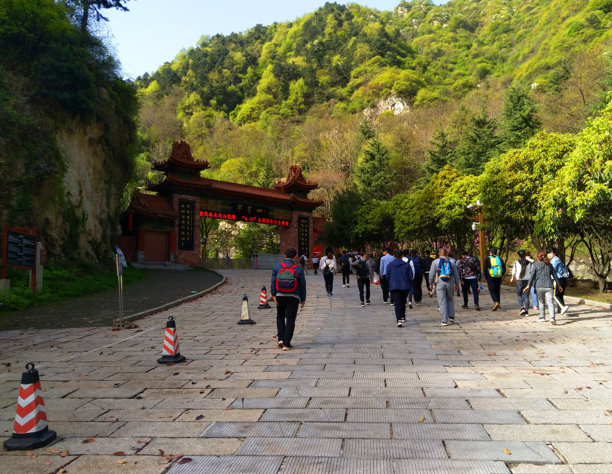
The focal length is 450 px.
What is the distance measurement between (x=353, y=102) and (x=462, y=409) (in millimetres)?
69779

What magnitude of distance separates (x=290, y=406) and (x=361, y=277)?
9532 mm

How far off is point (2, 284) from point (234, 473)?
12.3 m

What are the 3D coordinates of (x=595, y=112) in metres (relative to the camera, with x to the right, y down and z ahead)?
(16.48, -7.08, 25.47)

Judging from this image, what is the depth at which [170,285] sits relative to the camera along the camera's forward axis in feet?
65.3

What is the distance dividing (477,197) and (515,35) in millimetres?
71692

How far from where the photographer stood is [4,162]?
560 inches

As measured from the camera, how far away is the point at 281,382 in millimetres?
5506

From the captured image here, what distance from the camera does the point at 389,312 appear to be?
40.2 feet

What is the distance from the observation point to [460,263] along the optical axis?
12545 millimetres

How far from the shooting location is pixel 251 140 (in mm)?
62061

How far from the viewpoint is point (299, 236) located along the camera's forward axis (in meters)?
37.4

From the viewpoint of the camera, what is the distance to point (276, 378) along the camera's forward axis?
5722mm

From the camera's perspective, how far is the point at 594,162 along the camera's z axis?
1132 centimetres

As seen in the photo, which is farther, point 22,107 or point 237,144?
point 237,144

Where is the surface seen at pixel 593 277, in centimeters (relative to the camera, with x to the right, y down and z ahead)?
(1569, 220, 2439)

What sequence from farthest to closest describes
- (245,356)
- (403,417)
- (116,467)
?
(245,356)
(403,417)
(116,467)

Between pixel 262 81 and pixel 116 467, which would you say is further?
pixel 262 81

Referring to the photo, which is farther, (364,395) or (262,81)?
(262,81)

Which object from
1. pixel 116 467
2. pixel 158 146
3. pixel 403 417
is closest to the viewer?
pixel 116 467

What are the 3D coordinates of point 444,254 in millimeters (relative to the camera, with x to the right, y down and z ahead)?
(3167, 410, 10309)

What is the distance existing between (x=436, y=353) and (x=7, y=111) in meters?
15.2

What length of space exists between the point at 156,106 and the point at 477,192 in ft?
198
